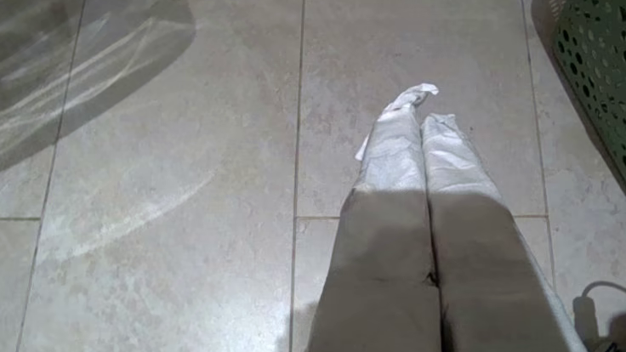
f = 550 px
Query: In terms of distance to the camera, which is greater: point [604, 117] or point [299, 71]?
Result: Point [299, 71].
Query: what depth is point [437, 34] at
Result: About 31.6 inches.
Query: Distance, point [604, 117] to point [437, 34]?
Result: About 10.5 inches.
Query: Between point [299, 71] and point [316, 153], what's the distance?
Result: About 5.1 inches.
Query: Distance from camera: which is greater, point [618, 125] or point [436, 56]?
Result: Point [436, 56].
Query: Taking 10 inches as the threshold, is point [316, 153] beyond it from the camera? (Y/N)
Result: Y.
Query: Work out how far point [574, 96] is from the camera's viewpoint.
Result: About 29.7 inches.
Query: Find the distance between point [436, 56] and point [574, 96].
Result: About 8.1 inches.
